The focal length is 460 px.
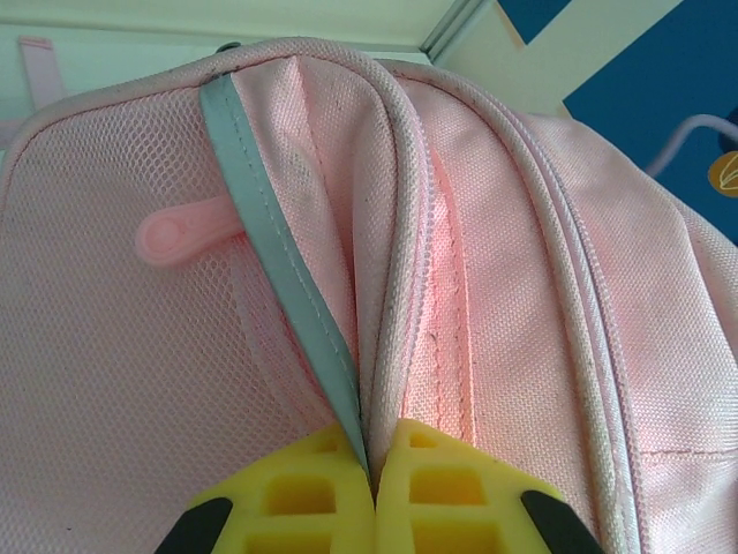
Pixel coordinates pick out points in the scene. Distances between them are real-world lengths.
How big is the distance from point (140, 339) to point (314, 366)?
4.7 cm

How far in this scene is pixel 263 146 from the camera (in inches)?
3.79

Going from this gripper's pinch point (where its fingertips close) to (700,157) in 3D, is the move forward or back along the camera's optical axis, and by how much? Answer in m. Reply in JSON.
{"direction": "forward", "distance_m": 0.516}

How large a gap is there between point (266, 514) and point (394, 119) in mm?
75

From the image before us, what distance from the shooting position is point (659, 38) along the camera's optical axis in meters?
0.609

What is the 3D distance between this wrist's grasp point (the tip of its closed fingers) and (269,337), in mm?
32

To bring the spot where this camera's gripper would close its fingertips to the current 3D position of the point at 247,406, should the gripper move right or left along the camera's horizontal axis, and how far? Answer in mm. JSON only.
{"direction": "left", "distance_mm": 28}

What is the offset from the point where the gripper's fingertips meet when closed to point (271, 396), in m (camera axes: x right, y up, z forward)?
(-0.022, 0.010, 0.002)

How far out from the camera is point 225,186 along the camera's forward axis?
99mm

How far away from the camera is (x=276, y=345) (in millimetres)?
95

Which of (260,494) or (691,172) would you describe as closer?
(260,494)

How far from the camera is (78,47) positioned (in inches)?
18.44

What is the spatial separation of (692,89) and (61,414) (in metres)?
0.759

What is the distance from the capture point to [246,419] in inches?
3.84

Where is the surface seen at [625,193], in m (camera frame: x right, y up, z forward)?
(0.086, 0.028, 0.151)

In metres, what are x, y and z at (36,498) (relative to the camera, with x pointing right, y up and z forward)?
(-0.074, -0.049, 0.099)

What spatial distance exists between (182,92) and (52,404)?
0.077 meters

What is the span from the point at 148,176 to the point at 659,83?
730 millimetres

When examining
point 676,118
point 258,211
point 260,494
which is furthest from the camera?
point 676,118

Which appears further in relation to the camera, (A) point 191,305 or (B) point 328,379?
(A) point 191,305

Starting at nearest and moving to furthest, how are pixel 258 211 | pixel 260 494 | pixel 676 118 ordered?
pixel 260 494
pixel 258 211
pixel 676 118

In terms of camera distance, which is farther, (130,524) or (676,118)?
(676,118)

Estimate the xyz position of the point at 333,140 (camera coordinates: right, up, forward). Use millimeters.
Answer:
(-8, 30, 100)

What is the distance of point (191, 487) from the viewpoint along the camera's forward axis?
99 mm

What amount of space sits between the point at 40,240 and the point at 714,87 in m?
0.746

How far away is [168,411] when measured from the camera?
10.0 cm

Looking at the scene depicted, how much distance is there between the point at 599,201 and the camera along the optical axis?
5.77 inches
